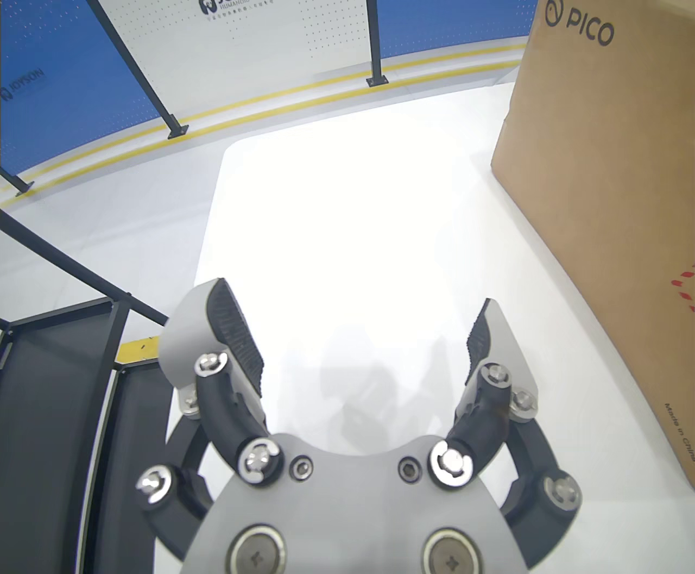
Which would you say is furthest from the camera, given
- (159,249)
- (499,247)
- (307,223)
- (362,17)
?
(362,17)

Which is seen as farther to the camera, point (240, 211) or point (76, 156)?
point (76, 156)

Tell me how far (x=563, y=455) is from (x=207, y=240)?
1.172 ft

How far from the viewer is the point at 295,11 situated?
4.613 feet

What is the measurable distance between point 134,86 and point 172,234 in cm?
115.7

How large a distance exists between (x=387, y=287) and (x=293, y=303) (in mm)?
85

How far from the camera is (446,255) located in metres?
0.232

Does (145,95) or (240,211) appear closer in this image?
(240,211)

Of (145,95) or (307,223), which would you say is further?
(145,95)

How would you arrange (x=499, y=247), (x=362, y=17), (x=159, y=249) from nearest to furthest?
(x=499, y=247)
(x=159, y=249)
(x=362, y=17)

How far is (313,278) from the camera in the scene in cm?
24.3

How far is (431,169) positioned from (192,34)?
2028 millimetres

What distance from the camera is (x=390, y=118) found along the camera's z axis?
0.365 metres

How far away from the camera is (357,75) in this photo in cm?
175.2

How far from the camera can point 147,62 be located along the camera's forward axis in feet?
4.744

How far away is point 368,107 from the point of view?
5.193 feet

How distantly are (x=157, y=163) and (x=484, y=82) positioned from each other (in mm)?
2156

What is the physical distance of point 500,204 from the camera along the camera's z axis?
252mm

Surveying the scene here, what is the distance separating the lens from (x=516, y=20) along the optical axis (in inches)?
60.62

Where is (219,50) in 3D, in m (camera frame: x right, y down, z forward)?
(-0.833, -1.450, 1.497)

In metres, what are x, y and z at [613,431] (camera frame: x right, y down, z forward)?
(0.157, 0.088, 0.143)

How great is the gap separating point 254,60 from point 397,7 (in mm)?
935

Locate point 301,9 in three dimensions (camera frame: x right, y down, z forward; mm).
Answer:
(-312, -1614, 1403)
